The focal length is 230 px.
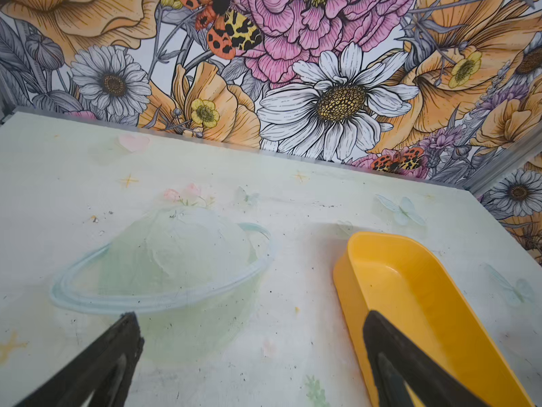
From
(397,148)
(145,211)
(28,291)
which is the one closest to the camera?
(28,291)

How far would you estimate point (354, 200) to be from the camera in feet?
1.695

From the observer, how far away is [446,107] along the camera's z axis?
21.83 inches

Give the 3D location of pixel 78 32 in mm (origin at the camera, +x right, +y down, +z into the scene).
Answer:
(-307, -254, 331)

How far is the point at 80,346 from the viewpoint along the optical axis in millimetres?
210

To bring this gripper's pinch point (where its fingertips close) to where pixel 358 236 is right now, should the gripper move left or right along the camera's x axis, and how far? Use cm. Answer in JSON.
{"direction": "right", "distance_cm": 13.3}

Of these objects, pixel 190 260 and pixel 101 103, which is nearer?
pixel 190 260

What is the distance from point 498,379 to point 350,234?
23.2 centimetres

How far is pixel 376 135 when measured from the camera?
576mm

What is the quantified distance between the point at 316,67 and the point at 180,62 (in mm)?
251

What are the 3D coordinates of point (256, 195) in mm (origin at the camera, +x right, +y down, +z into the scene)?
(-29, -15, 424)

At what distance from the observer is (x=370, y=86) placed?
0.483 meters

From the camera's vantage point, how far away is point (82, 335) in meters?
0.216

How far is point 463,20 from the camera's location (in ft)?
1.410

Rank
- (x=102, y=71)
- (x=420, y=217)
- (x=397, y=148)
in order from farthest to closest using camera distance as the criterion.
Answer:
(x=397, y=148) > (x=420, y=217) > (x=102, y=71)

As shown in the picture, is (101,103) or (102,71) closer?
(102,71)

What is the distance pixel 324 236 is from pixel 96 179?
38.1 cm

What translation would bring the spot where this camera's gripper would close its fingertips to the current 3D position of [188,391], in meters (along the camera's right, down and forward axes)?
(-0.073, 0.122, 0.126)

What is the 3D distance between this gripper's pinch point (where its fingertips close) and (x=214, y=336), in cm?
19.5

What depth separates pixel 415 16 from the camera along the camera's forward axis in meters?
0.410

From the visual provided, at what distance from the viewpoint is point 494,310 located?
0.439 metres

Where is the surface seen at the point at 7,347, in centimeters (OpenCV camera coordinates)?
(-24.0, 12.3, 19.2)

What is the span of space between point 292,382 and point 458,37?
60.6 centimetres

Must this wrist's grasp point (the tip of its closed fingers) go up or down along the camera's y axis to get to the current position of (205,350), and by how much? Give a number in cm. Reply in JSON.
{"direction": "down", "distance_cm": 10.0}

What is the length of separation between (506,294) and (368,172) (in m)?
0.354

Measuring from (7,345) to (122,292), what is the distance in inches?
3.73

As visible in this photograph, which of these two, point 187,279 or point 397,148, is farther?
point 397,148
